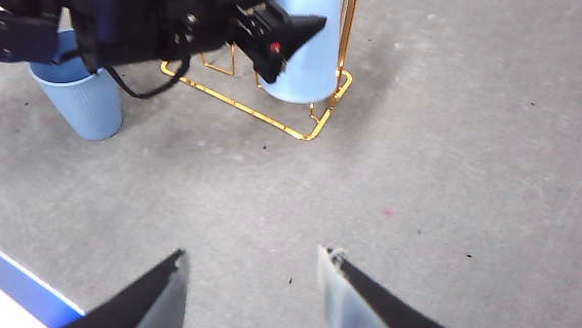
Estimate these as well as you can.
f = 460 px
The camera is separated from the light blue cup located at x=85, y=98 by 47.1 centimetres.
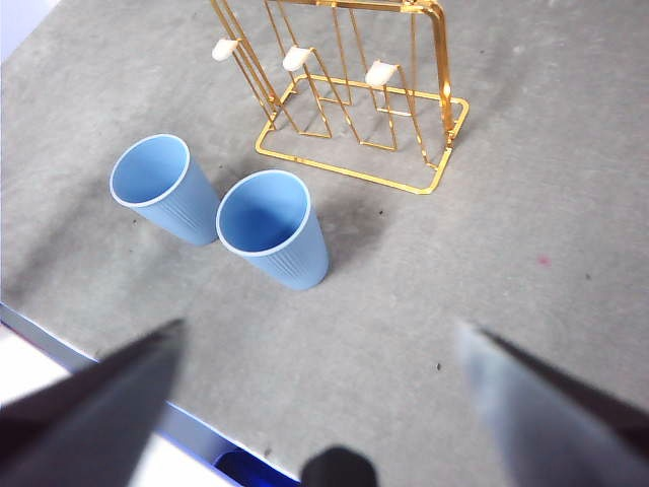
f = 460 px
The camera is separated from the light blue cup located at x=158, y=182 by 49.0 centimetres.
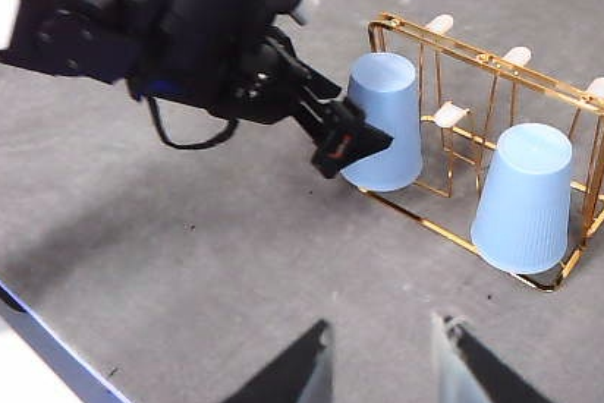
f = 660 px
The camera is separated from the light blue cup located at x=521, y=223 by 50.5 centimetres.
